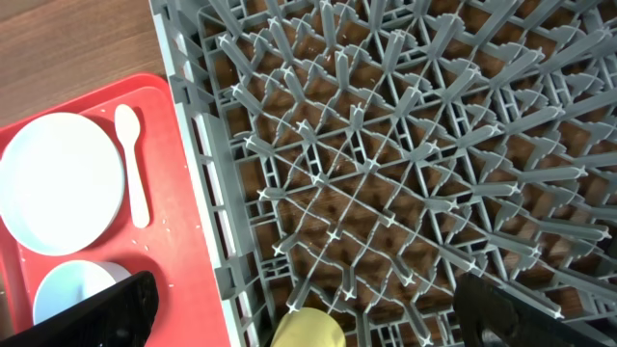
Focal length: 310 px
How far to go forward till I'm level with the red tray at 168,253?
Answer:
Approximately 24.0 cm.
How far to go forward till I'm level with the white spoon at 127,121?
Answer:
Approximately 31.9 cm.
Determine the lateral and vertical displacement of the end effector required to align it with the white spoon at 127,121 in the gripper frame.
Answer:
Left: 23.2 cm; down: 3.6 cm.
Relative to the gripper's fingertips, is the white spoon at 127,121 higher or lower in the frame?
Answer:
Higher.
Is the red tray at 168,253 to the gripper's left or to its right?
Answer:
Left.
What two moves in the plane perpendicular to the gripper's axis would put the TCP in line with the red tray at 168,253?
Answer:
Left: 17.4 cm; down: 18.4 cm.
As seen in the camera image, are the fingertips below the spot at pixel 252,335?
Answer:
No.
